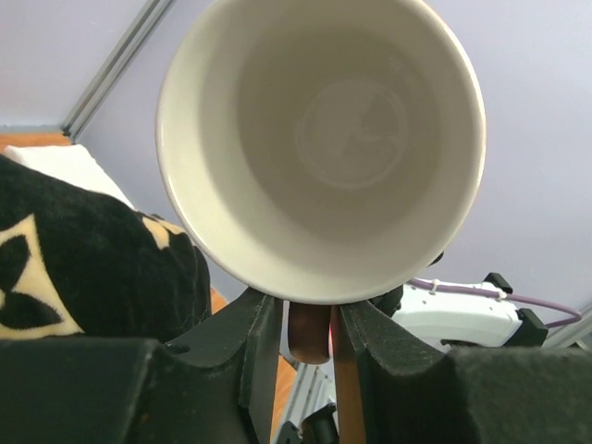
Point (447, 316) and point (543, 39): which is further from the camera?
point (543, 39)
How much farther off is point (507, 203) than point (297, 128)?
23.9 inches
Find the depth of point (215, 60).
4.4 inches
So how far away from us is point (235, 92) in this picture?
4.8 inches
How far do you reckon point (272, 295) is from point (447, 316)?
13.8 inches
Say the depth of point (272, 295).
4.2 inches
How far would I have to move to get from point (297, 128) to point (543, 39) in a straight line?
29.2 inches
